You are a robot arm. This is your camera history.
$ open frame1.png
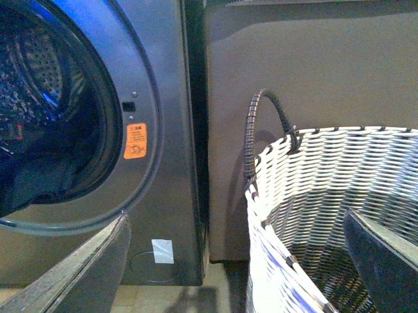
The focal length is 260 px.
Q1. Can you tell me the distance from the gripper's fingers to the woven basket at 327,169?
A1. About 38.1 cm straight-line.

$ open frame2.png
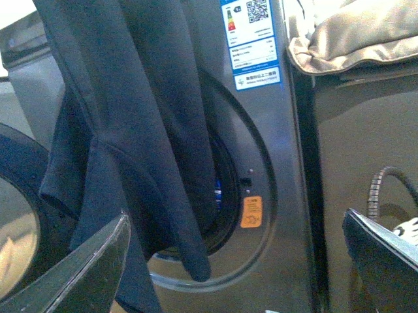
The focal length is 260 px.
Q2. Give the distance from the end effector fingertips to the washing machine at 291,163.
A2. It's 31.1 cm.

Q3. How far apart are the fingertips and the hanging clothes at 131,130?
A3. approx 25.1 cm

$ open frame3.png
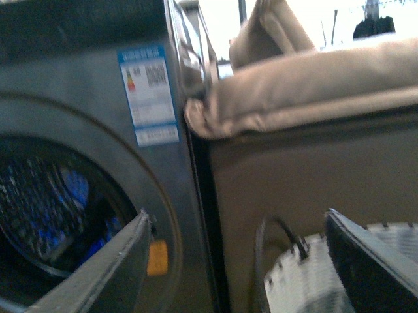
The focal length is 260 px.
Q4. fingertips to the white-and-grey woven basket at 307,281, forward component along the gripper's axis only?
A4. 18.9 cm along the approach axis.

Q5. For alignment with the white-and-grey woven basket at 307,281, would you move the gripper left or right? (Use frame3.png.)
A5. Easy: right.

